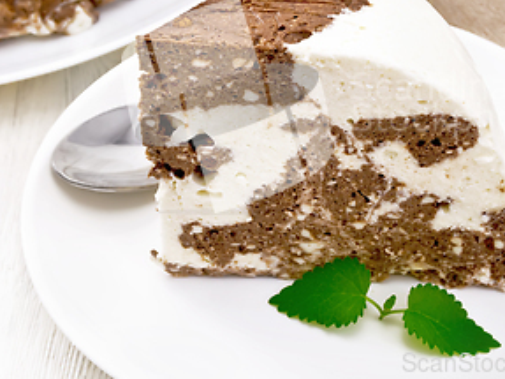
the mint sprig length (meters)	0.052
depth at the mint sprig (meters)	0.323
